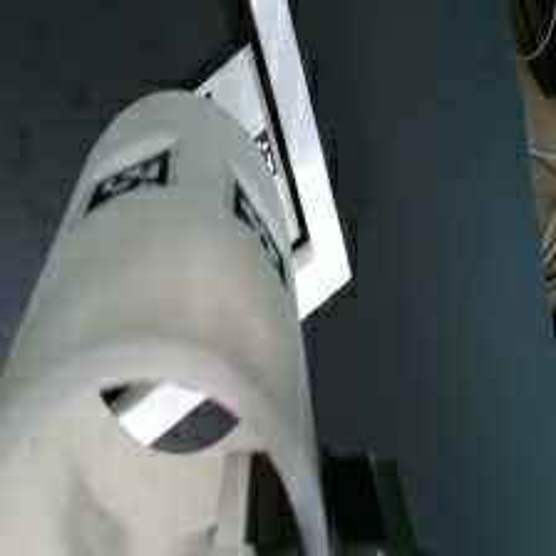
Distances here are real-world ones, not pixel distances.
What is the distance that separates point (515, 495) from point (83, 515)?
0.373 metres

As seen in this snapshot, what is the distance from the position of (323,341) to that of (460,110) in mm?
143

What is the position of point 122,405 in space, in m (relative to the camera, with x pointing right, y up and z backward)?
(-0.117, -0.055, -0.289)

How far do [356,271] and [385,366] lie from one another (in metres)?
0.054

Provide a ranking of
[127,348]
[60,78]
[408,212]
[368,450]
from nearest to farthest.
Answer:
[127,348], [60,78], [408,212], [368,450]

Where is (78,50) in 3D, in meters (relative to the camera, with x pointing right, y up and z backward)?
(-0.139, 0.086, -0.269)

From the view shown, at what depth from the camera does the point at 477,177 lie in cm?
30.5

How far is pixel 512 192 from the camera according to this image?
1.014 feet

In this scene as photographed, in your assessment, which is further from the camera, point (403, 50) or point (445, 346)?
point (445, 346)

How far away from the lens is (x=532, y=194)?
31.1cm

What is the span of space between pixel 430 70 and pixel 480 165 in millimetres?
59

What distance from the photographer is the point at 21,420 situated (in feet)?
0.198

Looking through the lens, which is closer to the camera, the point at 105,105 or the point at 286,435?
the point at 286,435

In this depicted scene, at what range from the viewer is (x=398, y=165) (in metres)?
0.299

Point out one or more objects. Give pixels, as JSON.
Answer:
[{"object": "shade", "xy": [174, 299]}]

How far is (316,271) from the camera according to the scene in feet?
0.918

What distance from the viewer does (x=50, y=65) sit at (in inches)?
10.58

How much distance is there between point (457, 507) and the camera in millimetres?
352
